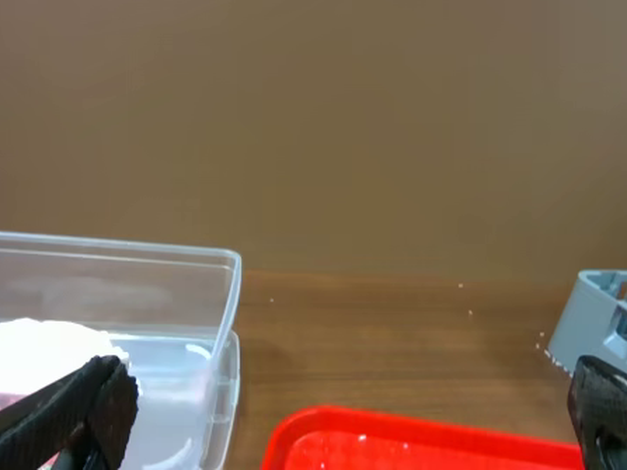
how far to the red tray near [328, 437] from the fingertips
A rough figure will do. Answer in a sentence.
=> That's about 0.31 metres.
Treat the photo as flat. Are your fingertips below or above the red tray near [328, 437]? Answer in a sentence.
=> The fingertips appear above the red tray near [328, 437] in the photo.
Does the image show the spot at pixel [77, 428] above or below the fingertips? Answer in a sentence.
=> In the image, the spot at pixel [77, 428] is below the fingertips.
